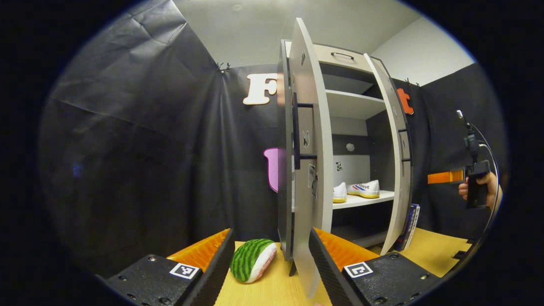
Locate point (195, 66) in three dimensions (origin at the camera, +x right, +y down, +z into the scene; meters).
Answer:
(-0.370, -0.486, 0.598)

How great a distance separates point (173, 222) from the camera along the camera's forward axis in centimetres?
43.8

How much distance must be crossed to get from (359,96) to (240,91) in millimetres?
731

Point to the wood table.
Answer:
(261,302)

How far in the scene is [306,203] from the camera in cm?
29.2

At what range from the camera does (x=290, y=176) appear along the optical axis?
16.61 inches

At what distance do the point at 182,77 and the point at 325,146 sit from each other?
643mm

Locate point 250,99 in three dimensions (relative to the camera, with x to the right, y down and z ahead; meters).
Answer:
(-0.131, -0.378, 0.936)

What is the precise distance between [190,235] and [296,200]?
0.497 meters

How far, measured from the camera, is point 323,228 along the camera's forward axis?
0.187 m

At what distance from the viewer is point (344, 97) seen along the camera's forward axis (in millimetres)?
556

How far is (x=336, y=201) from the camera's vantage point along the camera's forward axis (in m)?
0.461

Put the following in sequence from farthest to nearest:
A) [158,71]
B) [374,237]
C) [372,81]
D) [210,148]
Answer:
[210,148] → [372,81] → [374,237] → [158,71]

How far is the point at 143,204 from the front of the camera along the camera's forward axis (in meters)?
0.317

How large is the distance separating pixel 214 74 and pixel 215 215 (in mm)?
965

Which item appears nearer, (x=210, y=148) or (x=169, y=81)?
(x=169, y=81)

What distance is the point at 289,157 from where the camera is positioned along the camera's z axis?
430 mm

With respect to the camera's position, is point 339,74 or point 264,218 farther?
point 264,218
